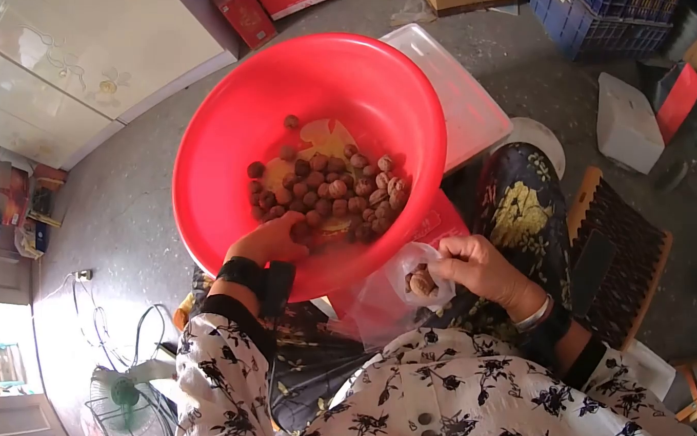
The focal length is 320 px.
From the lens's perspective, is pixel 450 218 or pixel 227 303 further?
pixel 450 218

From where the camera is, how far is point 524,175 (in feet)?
1.31

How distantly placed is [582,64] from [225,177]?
1.28 metres

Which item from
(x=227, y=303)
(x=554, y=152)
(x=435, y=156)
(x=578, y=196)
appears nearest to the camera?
(x=227, y=303)

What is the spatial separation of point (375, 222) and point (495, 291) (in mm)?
244

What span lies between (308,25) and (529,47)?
92.4 cm

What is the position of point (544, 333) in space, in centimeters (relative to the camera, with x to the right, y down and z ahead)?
(23.3, 13.7, 30.5)

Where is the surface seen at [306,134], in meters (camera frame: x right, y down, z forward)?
(-0.092, -0.182, 0.670)

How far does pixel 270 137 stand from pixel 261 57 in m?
0.17

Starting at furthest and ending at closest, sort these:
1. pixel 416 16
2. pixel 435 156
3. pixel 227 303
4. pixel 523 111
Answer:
pixel 416 16, pixel 523 111, pixel 435 156, pixel 227 303

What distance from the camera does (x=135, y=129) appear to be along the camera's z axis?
1.41m

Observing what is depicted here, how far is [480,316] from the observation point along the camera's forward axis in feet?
1.32

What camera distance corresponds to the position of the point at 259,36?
1211mm

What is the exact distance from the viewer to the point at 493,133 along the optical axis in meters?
0.56

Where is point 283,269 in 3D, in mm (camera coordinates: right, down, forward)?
(-82, 65, 394)

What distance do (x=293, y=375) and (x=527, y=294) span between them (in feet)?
1.17

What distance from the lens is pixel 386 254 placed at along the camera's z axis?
0.40m

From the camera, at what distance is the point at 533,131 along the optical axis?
71.1 cm

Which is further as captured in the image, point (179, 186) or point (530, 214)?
point (179, 186)

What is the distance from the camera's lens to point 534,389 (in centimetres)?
22.2

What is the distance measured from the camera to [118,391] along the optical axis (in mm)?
691

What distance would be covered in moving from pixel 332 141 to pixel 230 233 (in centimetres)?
27.8

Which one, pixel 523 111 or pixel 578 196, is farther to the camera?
pixel 523 111
